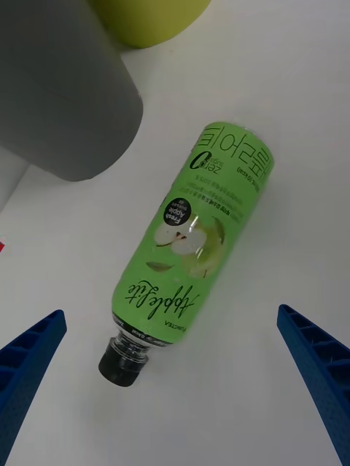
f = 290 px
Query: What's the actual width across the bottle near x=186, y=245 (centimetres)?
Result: I'd estimate 6.0 cm.
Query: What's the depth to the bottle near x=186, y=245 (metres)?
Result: 0.194 m, roughly.
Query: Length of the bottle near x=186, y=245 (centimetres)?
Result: 20.3 cm end to end.
